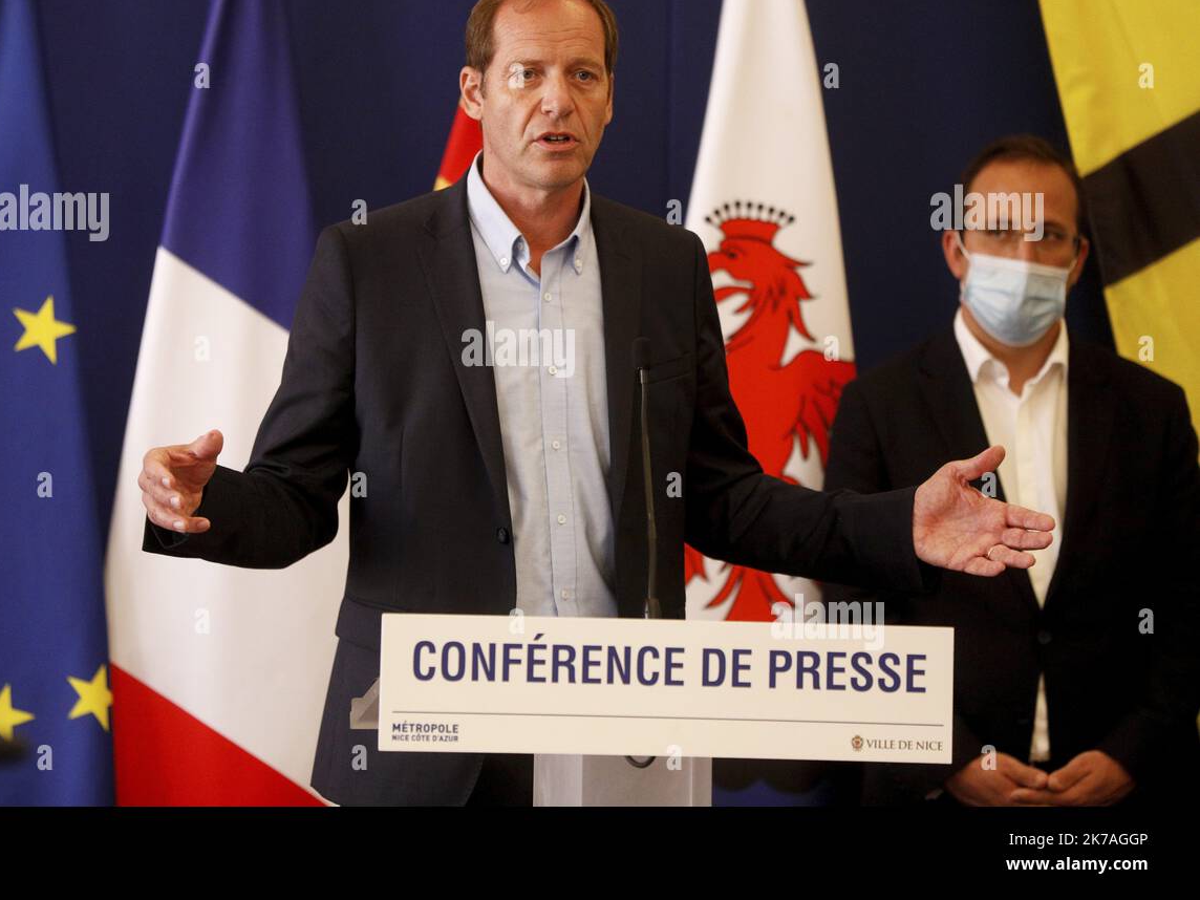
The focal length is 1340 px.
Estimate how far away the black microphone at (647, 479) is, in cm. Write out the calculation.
Edge pixels: (644, 341), (653, 619)
Physical span parallel to the image plane ≈ 38.5 cm
Span in pixels = √((653 − 644)² + (619 − 341)²) = 278 px
Distance = focal length × physical span / span in pixels = 1340 × 38.5 / 278 = 185.6 cm
